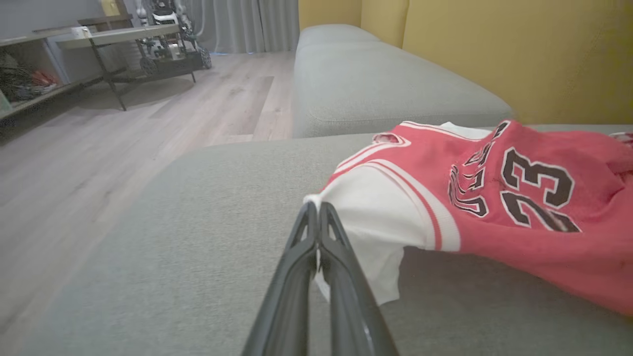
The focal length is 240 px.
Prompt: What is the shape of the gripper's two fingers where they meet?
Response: Narrow and tapering to a point

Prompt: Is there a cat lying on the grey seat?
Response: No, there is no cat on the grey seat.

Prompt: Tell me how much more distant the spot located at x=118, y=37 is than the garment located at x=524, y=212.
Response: about 119.4 centimeters

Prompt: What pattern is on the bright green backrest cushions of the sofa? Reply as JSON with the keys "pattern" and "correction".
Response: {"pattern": "plain", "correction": "The backrest cushions are yellow, not bright green."}

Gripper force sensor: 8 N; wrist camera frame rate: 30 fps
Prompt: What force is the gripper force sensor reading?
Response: The gripper force sensor is reading 8 N.

